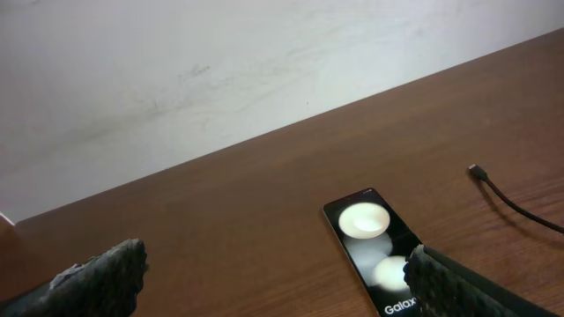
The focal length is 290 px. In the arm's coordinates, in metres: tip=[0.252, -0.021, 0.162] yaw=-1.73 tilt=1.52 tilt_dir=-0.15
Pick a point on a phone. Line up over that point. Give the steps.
Phone: pixel (379, 240)
Going straight down, the gripper lands: below the image
Gap right in the image ~ 0.052 m
Gap up in the image ~ 0.152 m
Image right, in the arm's axes = (cos(yaw), sin(yaw)) = (cos(-1.73), sin(-1.73)) = (-0.159, -0.987)
Image up, in the arm's axes = (-sin(yaw), cos(yaw)) = (0.987, -0.159)
Move = gap right * image right + gap up * image up = 0.052 * (-0.159, -0.987) + 0.152 * (0.987, -0.159) = (0.142, -0.075) m
Target = tip + move = (0.252, -0.021) + (0.142, -0.075) = (0.394, -0.096) m
Length of the move = sqrt(0.142**2 + (-0.075)**2) = 0.161 m
Lined up already (within 0.02 m)? 0.161 >= 0.02, so no
